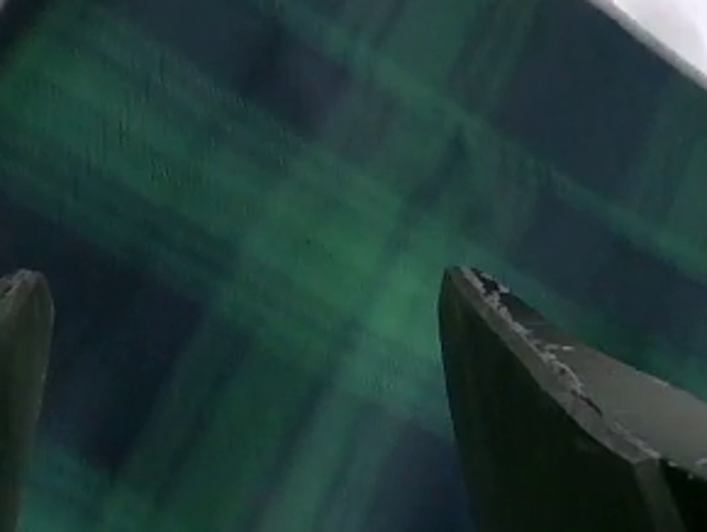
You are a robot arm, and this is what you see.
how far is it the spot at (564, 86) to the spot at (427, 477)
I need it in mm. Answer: Roughly 95mm
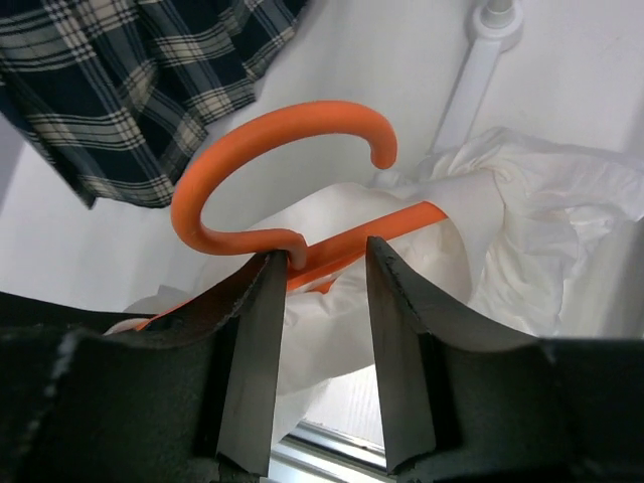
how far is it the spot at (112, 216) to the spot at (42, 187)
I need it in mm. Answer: Roughly 146mm
